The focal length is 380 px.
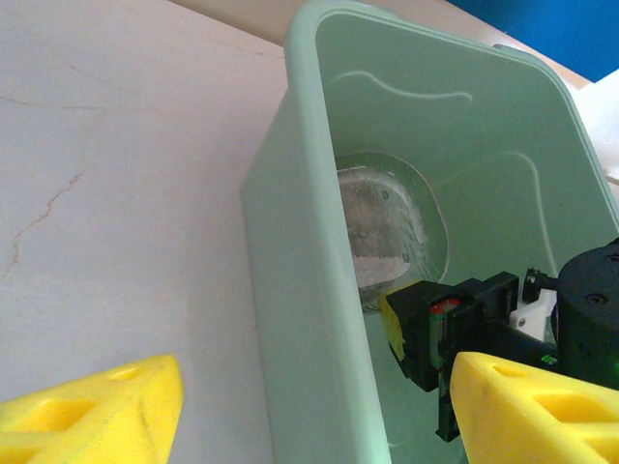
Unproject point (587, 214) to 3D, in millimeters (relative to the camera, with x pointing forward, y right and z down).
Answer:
(292, 216, -13)

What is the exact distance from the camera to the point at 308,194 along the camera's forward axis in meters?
0.177

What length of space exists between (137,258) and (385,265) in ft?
0.768

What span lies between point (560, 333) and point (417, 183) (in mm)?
299

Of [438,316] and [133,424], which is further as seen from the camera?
[438,316]

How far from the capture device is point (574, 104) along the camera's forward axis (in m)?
0.304

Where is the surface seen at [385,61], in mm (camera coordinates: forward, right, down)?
(263, 52, -118)

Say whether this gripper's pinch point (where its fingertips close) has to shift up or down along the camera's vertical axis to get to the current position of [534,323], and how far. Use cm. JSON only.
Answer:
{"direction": "down", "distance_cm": 2.9}

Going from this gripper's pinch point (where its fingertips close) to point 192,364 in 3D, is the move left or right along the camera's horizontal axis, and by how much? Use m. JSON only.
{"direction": "left", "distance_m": 0.095}

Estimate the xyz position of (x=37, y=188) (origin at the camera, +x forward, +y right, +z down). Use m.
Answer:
(0.292, -0.212, -0.033)

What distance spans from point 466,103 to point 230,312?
0.893 feet

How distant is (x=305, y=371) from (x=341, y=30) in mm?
205

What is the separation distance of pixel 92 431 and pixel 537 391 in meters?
0.078

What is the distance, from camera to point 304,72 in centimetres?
19.2

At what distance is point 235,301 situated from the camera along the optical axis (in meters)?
0.332

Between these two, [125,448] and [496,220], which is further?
[496,220]

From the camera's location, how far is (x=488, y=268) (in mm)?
364

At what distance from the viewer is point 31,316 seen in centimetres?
26.6

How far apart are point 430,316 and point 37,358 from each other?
266mm

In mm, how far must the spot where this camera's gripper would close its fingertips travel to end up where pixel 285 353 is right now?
174

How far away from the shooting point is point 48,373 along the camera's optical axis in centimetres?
26.0

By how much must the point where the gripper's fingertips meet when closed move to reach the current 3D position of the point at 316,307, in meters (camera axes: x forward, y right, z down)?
(0.111, 0.002, 0.006)

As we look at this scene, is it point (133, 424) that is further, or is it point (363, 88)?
point (363, 88)

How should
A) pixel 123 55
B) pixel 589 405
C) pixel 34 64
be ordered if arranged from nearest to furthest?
1. pixel 589 405
2. pixel 34 64
3. pixel 123 55

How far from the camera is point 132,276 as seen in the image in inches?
11.88

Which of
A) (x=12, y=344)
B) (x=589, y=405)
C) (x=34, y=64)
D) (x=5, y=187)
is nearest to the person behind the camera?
(x=589, y=405)

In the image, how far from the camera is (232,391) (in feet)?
1.008
